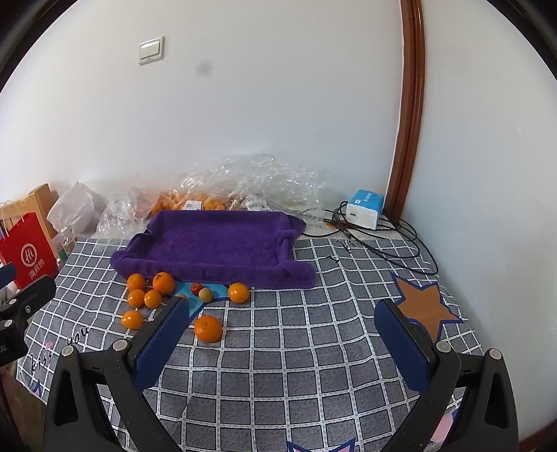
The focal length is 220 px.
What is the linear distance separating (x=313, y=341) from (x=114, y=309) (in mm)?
348

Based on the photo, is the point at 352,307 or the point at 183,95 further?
the point at 183,95

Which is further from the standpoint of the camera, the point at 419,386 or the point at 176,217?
the point at 176,217

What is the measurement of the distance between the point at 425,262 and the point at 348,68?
0.585 meters

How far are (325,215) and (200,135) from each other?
1.443ft

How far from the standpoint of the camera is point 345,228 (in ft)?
1.748

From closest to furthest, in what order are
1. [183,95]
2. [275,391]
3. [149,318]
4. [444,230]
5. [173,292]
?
1. [275,391]
2. [149,318]
3. [173,292]
4. [444,230]
5. [183,95]

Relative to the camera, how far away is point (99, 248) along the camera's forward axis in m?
0.414

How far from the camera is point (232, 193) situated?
2.012 feet

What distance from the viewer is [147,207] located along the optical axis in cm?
53.1

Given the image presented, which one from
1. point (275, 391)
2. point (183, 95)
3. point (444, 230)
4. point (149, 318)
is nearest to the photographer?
point (275, 391)

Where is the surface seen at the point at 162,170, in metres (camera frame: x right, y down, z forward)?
(-0.379, -0.185, 0.629)

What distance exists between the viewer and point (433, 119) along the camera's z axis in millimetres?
457

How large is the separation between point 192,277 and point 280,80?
556mm

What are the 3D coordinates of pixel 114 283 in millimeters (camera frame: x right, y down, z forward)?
(-335, 112, 341)

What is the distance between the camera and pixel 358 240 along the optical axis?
0.505 meters

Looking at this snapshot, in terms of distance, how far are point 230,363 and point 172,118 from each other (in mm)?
653

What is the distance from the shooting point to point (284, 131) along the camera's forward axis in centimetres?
60.0

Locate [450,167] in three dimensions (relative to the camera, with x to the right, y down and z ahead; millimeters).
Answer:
(440, -157, 419)

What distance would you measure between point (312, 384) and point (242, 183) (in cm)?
52.9

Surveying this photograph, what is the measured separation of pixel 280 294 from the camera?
0.362 metres

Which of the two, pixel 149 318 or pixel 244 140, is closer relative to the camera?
pixel 149 318

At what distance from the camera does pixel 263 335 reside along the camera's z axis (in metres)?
0.290
